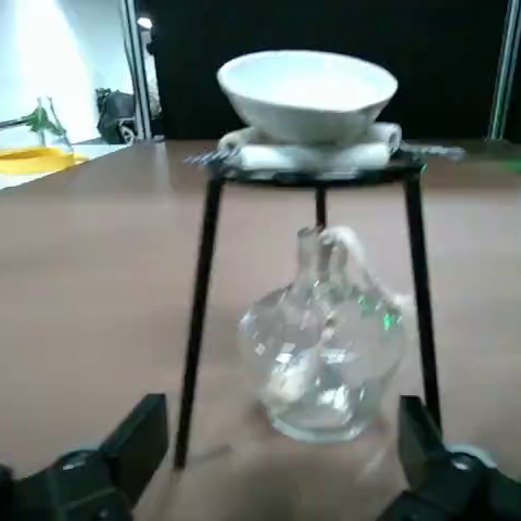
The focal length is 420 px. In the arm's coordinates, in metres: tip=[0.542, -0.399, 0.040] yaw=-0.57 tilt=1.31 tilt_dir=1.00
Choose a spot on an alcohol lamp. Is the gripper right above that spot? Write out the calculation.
Alcohol lamp: at (323, 354)
Spot straight below the gripper: (290, 483)
Offset right in the picture ≈ 0.015 m
Offset up in the picture ≈ 0.021 m
Picture right, in the arm's axes = (cos(yaw), sin(yaw)) = (cos(-0.57), sin(-0.57)) = (0.842, -0.540)
Picture up, in the arm's axes = (-sin(yaw), cos(yaw)) = (0.540, 0.842)
Move = offset right · picture right + offset up · picture up = 0.015 · (0.842, -0.540) + 0.021 · (0.540, 0.842) = (0.024, 0.010) m
New position = tip + move = (0.542, -0.399) + (0.024, 0.010) = (0.566, -0.389) m
Length of the move = √(0.024² + 0.010²) = 0.026 m
Lined up (within 0.02 m)? 0.026 ≥ 0.02, so no
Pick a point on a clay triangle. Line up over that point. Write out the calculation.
Clay triangle: at (377, 153)
Spot straight below the gripper: (290, 483)
Offset right in the picture ≈ 0.032 m
Offset up in the picture ≈ 0.015 m
Picture right, in the arm's axes = (cos(yaw), sin(yaw)) = (cos(-0.57), sin(-0.57)) = (0.842, -0.540)
Picture up, in the arm's axes = (-sin(yaw), cos(yaw)) = (0.540, 0.842)
Move = offset right · picture right + offset up · picture up = 0.032 · (0.842, -0.540) + 0.015 · (0.540, 0.842) = (0.035, -0.005) m
New position = tip + move = (0.542, -0.399) + (0.035, -0.005) = (0.577, -0.404) m
Length of the move = √(0.035² + (-0.005)²) = 0.035 m
Already lined up (within 0.02 m)? 0.035 ≥ 0.02, so no
